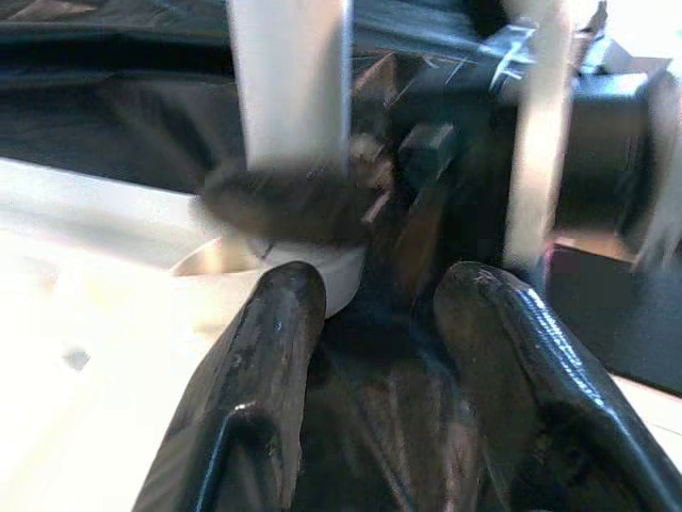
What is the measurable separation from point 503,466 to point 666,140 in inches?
3.34

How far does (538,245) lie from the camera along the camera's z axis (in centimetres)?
10.5

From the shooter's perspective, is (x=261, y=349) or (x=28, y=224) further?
(x=28, y=224)

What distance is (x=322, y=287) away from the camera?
0.313ft

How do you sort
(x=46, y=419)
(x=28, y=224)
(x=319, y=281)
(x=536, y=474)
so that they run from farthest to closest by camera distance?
(x=28, y=224), (x=46, y=419), (x=319, y=281), (x=536, y=474)

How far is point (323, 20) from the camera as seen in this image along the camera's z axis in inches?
4.18

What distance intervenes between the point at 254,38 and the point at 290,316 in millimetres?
76

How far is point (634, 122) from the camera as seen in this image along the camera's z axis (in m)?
0.103

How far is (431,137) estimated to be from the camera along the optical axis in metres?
0.109

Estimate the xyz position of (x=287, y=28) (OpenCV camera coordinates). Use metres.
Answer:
(-0.014, -0.056, 0.106)

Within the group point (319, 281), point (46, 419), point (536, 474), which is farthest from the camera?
point (46, 419)

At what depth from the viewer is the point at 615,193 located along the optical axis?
10.7cm

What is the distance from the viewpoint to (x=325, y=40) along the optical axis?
0.359 feet

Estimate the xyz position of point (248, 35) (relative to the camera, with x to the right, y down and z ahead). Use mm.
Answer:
(-24, -56, 110)

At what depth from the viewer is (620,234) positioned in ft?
0.368

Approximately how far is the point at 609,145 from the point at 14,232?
0.776 ft

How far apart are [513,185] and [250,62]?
7.4 centimetres

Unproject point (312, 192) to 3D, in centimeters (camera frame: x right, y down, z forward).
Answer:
(-0.9, -1.7, 11.9)

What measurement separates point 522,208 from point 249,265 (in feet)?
0.319

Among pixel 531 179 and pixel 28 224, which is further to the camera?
pixel 28 224

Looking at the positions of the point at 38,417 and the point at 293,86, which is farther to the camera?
the point at 38,417

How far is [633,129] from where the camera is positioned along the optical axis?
0.103 metres
